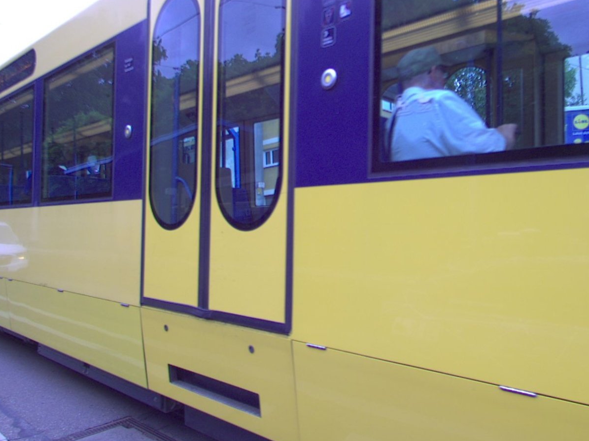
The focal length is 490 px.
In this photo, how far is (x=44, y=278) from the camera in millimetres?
4520

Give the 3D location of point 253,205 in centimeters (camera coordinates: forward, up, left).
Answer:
(227, 7, 19)

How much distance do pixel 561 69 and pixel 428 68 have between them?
51 cm

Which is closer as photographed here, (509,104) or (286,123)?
(509,104)

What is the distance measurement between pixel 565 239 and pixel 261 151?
1.28 metres

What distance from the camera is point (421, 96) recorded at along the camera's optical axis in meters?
1.99

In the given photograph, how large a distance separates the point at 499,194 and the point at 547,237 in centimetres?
20

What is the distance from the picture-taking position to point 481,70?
1.75m

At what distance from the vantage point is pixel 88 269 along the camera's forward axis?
3.87 m

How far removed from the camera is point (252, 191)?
220 cm

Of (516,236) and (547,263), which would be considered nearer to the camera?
(547,263)

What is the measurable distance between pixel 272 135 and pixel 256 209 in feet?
1.13

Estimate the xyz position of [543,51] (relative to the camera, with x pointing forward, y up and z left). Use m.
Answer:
(1.46, 0.50, -0.76)

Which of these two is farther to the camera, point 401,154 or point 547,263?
point 401,154

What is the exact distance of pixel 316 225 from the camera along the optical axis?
7.47ft

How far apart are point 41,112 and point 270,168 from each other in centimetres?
353

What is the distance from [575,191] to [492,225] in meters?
0.26

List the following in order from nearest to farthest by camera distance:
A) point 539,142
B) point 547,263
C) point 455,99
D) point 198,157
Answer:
point 547,263
point 539,142
point 455,99
point 198,157

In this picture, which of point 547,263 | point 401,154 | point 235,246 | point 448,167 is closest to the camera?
point 547,263

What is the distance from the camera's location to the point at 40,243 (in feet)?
15.1

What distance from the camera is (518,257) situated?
63.3 inches

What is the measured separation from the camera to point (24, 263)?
486 centimetres

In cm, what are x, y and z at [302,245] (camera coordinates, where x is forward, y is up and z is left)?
(234, -12, -4)
